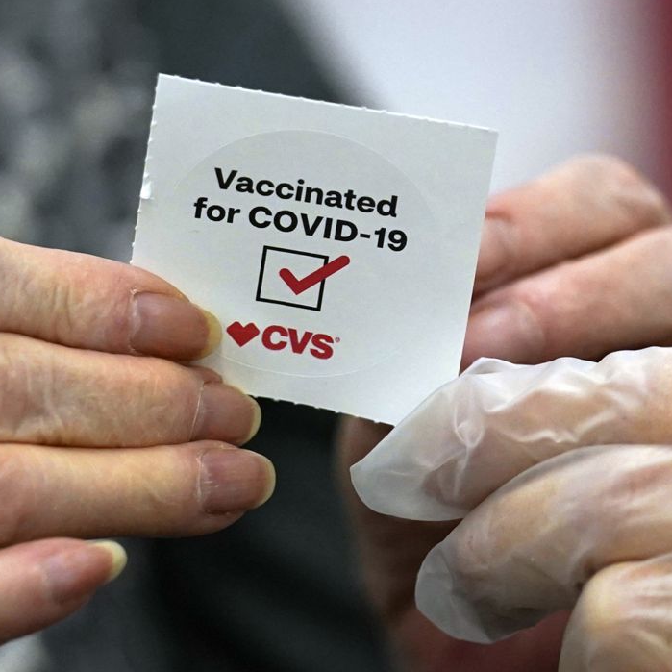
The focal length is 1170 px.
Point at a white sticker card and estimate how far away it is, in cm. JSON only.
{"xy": [316, 241], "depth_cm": 19.6}
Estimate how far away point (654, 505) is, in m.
0.18
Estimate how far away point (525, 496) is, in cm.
18.7
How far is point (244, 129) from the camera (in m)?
0.20
